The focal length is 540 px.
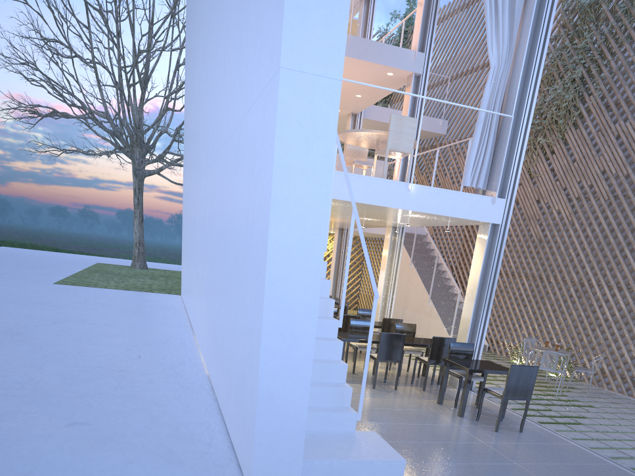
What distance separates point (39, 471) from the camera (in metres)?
1.92

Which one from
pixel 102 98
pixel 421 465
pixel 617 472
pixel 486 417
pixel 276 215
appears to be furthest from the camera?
pixel 102 98

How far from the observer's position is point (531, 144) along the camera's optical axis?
664 cm

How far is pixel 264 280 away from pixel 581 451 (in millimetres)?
2184

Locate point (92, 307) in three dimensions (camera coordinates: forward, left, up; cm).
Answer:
(662, 265, -78)

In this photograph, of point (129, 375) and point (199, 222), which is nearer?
point (129, 375)

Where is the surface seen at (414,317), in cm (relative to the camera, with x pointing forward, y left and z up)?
(722, -127, -97)

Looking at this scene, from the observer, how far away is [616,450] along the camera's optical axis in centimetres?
297

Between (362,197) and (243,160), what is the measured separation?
1.50 m

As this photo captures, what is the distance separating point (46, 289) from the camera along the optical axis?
7.89 meters

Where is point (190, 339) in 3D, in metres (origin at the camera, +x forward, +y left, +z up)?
(5.20, 1.21, -0.90)

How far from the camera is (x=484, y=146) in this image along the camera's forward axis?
4293 millimetres

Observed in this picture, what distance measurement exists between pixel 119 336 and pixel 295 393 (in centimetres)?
349

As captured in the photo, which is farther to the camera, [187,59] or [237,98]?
[187,59]

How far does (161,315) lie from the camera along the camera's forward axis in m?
6.60

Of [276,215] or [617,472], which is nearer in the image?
[276,215]

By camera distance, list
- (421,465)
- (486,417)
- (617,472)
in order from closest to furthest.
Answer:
1. (421,465)
2. (617,472)
3. (486,417)

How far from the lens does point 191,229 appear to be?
257 inches

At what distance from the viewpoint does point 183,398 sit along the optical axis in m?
3.14

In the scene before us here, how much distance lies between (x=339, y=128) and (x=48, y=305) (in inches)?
185

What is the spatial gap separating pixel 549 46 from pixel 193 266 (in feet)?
14.1

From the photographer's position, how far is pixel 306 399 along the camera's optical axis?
191 centimetres

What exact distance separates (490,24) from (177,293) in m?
6.54
